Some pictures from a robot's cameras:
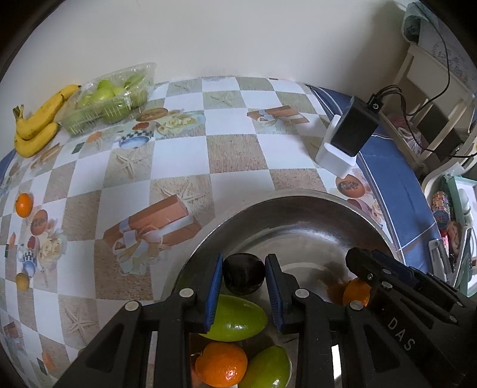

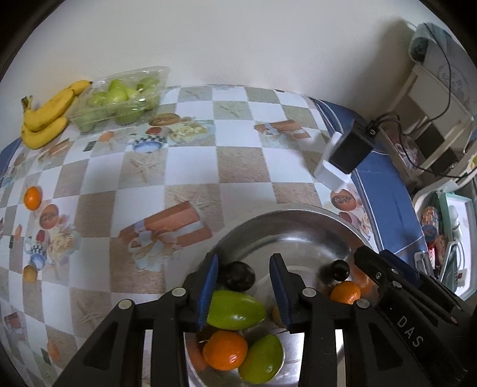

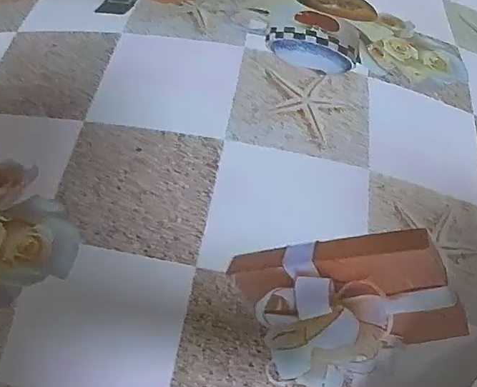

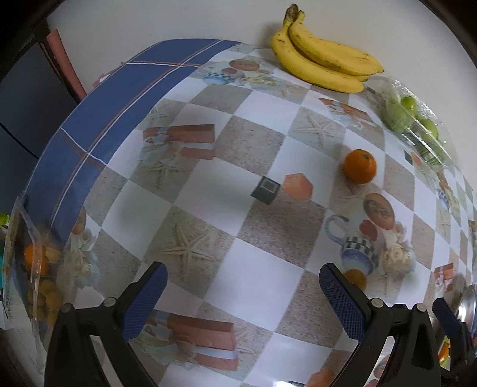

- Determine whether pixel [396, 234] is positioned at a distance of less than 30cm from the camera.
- yes
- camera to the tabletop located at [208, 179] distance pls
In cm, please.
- approximately 17.2cm
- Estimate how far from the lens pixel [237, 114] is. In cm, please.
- approximately 19.8cm
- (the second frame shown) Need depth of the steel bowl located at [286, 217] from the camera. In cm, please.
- approximately 18.5cm
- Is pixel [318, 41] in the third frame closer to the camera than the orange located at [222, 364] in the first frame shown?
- no
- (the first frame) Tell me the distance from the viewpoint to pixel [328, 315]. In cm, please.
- approximately 6.4cm
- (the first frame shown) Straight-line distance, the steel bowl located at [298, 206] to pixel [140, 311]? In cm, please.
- approximately 14.6cm
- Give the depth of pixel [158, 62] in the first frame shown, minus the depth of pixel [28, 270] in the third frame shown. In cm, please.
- 8.4cm
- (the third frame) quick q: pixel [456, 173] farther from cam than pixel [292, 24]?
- no
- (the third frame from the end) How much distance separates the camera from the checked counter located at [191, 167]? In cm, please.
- approximately 22.2cm
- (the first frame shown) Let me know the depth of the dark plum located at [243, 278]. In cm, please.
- approximately 10.6cm
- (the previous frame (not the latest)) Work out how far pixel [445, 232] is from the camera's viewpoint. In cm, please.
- approximately 18.7cm
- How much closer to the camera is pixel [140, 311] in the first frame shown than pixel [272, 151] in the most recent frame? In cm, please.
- 12.2cm
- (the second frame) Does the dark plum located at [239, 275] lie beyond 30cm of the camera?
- no
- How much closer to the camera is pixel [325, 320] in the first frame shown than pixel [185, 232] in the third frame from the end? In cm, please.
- 13.1cm
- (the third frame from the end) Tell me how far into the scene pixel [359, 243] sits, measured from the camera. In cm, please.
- approximately 18.4cm
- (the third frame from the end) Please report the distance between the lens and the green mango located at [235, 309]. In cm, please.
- approximately 13.5cm
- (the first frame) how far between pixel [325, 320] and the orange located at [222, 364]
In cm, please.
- approximately 8.3cm
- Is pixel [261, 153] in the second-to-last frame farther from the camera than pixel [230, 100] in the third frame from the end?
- no
